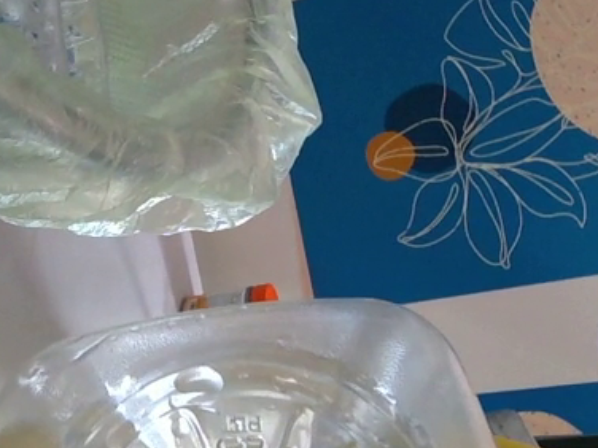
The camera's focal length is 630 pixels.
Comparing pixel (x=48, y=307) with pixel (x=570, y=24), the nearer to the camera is pixel (x=48, y=307).
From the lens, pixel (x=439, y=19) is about 0.79 m away.
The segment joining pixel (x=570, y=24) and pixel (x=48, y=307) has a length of 0.65 m.
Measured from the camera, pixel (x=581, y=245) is 0.76 m away.
